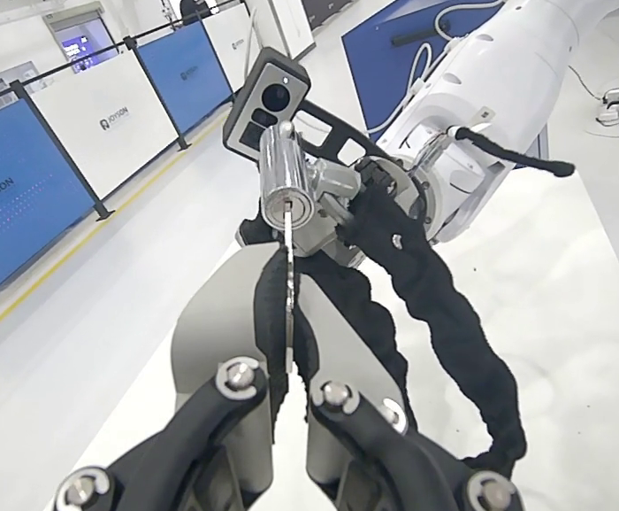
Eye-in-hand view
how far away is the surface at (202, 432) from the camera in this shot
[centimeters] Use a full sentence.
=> Looking through the camera, the surface at (202, 432) is about 7.7 centimeters away.
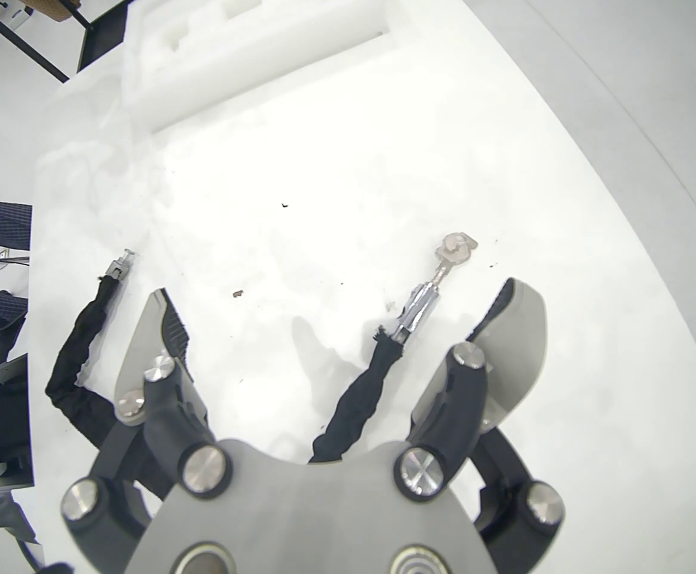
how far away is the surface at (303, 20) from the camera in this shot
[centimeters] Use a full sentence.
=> Looking through the camera, the surface at (303, 20) is about 25.4 centimeters away.
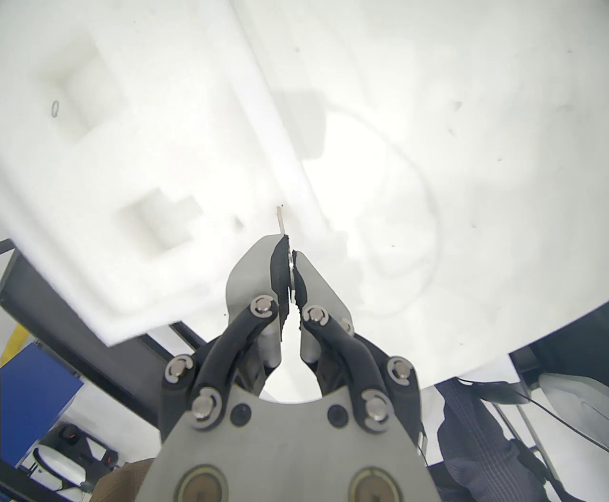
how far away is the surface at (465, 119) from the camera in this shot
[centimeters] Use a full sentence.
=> Looking through the camera, the surface at (465, 119) is about 14.4 centimeters away.
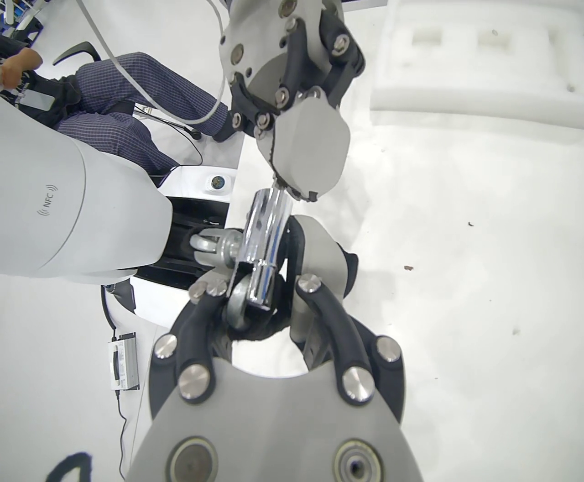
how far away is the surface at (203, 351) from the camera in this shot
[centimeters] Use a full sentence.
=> Looking through the camera, the surface at (203, 351) is about 6.5 centimeters away.
